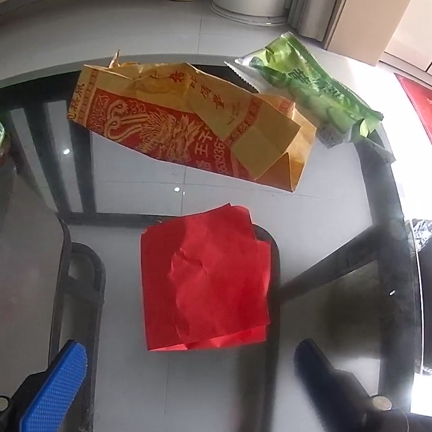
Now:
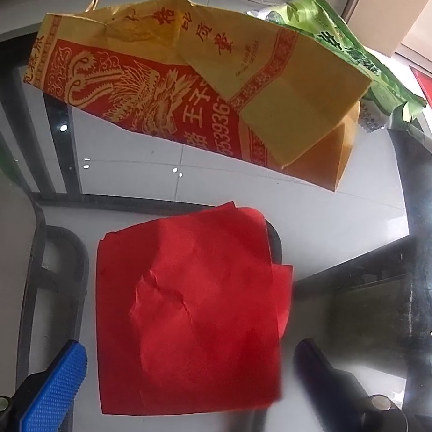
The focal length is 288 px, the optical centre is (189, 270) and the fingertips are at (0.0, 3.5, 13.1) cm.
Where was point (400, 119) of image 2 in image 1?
[358, 134]
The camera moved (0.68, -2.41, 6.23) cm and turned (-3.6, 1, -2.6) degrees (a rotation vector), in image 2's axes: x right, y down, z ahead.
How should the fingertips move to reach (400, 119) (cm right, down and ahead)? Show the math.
Match in image 1: (358, 134)
Lens distortion: too large to triangulate
Estimated depth ≈ 14.1 cm
Right of the camera ≈ 15.0 cm
Down from the camera ≈ -10.7 cm
Offset = (right, down, depth) − fingertips = (15.0, -10.7, 14.1) − (0.0, 3.5, 13.1) = (15.0, -14.2, 1.0) cm
If I closed now, would that point be between the fingertips? no
